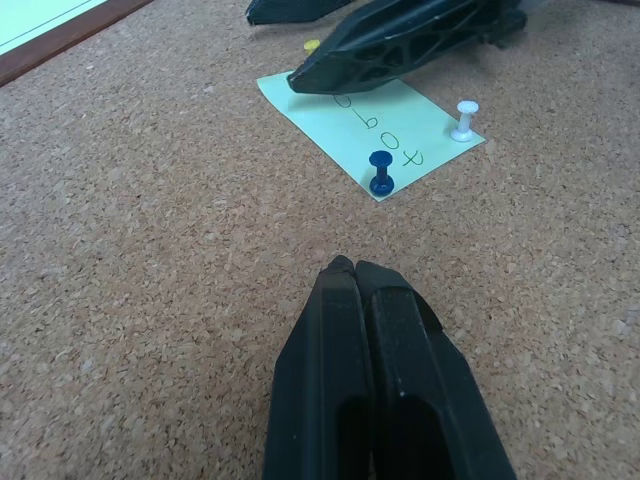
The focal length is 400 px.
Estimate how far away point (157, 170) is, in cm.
13.4
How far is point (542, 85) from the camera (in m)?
0.161
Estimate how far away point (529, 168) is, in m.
0.133
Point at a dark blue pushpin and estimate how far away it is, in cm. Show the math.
Position in the image: (380, 173)
Edges: (381, 150), (381, 196)
Apparent size = 196 - 150 = 46 px
Physical size ≈ 1.5 cm
Distance from the camera = focal length × physical size / apparent size = 400 × 1.5 / 46 = 13.0 cm
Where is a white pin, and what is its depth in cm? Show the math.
Position in the image: (466, 120)
Edges: (460, 141), (470, 101)
Apparent size = √((470 - 460)² + (141 - 101)²) = 41 px
Physical size ≈ 1.4 cm
Distance from the camera = focal length × physical size / apparent size = 400 × 1.4 / 41 = 13.7 cm
